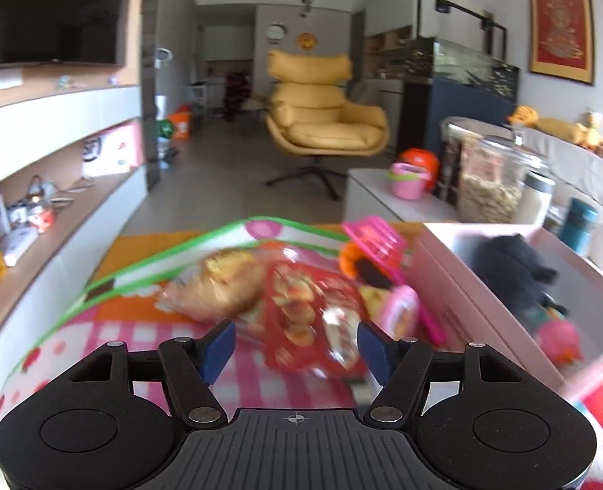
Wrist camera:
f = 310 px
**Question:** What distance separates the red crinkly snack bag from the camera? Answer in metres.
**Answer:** 0.19 m

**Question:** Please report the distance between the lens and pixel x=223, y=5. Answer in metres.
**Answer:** 3.95 m

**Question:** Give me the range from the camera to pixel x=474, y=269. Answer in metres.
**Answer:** 0.28 m

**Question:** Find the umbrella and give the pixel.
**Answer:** The camera can't see the umbrella from here.

